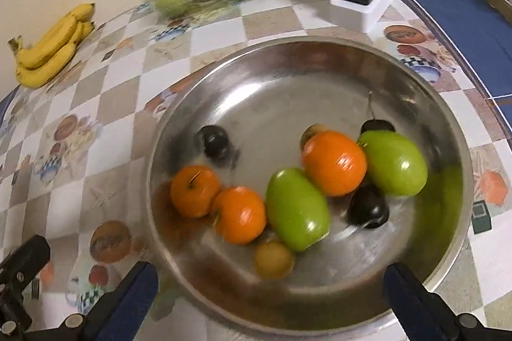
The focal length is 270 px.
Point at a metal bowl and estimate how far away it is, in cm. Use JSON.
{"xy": [268, 91], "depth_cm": 22.9}
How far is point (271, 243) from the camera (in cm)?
16.2
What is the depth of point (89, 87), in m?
0.30
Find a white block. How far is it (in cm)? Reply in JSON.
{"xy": [355, 17], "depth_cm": 23.5}
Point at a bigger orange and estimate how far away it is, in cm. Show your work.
Pixel: (334, 162)
Opposite edges: (310, 138), (358, 186)
Apparent size = √((358 - 310)² + (186 - 138)²) = 68 px
True size ≈ 4.0 cm
Distance = focal length × true size / apparent size = 270 × 4.0 / 68 = 15.9 cm
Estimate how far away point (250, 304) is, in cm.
15.4
